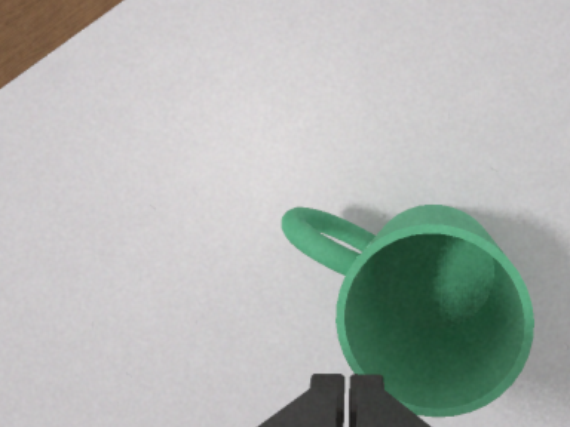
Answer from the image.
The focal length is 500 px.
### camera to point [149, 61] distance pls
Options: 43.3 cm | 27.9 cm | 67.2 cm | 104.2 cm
27.9 cm

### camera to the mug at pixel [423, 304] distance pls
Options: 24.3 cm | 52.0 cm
24.3 cm

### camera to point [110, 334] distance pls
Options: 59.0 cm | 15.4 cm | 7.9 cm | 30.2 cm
30.2 cm

